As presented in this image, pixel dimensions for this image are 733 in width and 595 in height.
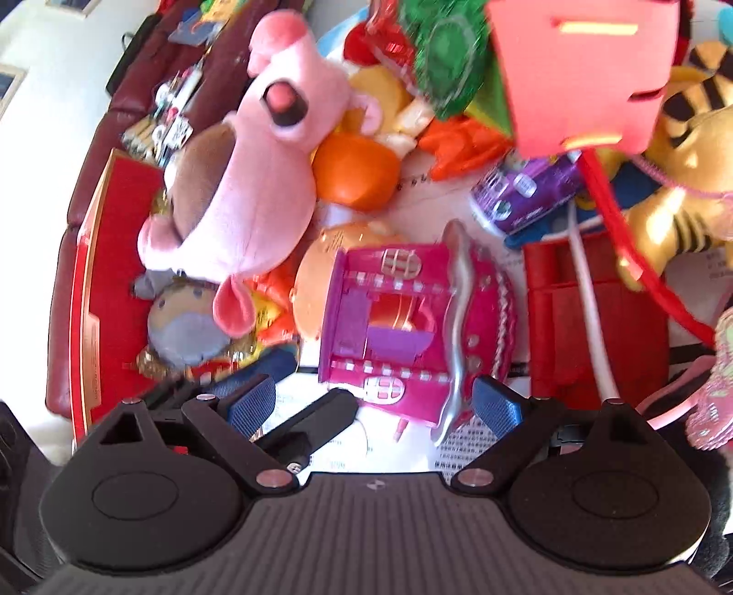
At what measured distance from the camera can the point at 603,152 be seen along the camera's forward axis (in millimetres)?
119

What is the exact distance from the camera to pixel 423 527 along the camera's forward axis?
1.76 inches

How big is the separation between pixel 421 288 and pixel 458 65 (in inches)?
4.27

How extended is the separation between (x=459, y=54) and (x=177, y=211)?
0.193m

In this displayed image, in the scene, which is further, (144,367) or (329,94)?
(144,367)

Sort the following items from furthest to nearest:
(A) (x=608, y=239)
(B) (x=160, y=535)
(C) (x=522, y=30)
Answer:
(A) (x=608, y=239)
(C) (x=522, y=30)
(B) (x=160, y=535)

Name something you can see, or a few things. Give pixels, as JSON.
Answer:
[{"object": "pink toy house", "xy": [403, 330]}]

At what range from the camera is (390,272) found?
6.92 inches

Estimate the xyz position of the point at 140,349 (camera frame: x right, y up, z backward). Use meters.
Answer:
(-0.245, -0.054, -0.290)

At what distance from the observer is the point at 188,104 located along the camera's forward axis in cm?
113.5

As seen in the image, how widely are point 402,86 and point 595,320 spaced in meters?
0.226

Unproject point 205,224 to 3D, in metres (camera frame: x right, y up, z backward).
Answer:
(-0.104, 0.045, -0.186)

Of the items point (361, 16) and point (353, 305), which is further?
point (361, 16)

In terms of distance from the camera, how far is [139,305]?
29.9 cm

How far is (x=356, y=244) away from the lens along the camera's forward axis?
224mm

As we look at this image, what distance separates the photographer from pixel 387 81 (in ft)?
0.769

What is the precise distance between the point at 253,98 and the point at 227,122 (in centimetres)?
2.6

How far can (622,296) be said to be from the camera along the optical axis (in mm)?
130
